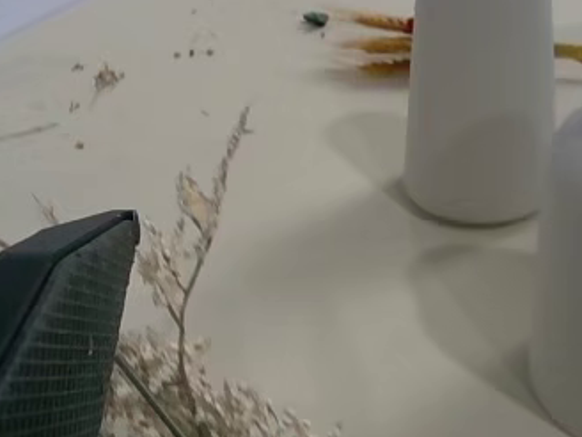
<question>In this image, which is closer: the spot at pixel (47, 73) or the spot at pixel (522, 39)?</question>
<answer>the spot at pixel (522, 39)</answer>
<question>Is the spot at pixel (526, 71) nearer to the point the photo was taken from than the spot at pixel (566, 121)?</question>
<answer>no</answer>
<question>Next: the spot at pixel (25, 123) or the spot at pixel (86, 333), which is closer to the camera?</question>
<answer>the spot at pixel (86, 333)</answer>
